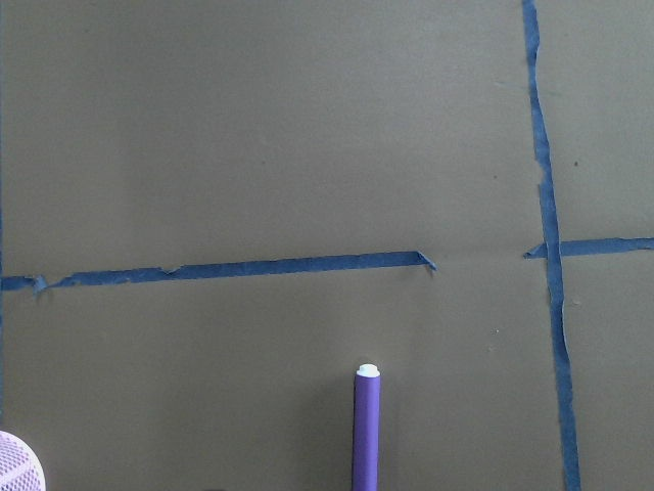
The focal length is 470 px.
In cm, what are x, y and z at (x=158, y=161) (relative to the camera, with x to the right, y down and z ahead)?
(-12.3, -6.0, 34.4)

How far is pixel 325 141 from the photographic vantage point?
0.337 meters

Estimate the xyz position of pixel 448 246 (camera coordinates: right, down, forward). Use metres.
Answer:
(0.083, 0.001, 0.326)

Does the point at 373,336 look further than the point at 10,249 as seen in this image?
No

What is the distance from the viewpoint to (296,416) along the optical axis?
0.323m

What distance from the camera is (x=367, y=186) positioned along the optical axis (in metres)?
0.333

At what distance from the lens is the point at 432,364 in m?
0.320

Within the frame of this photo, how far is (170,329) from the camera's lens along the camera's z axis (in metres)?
0.334

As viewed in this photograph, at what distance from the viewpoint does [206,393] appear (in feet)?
1.078

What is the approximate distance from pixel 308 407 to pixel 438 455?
93mm

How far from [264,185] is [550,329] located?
219 millimetres

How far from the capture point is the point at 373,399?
309 mm

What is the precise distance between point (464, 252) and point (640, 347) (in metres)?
0.130

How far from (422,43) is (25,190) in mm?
310

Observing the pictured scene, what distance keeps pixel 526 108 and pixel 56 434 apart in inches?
15.82

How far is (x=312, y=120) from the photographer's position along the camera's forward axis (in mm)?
339

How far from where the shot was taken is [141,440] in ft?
1.079

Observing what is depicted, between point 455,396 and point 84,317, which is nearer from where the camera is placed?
point 455,396

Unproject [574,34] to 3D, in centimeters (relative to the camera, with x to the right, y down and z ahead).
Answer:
(17.3, -14.7, 33.1)

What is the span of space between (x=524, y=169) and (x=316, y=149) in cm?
14.5
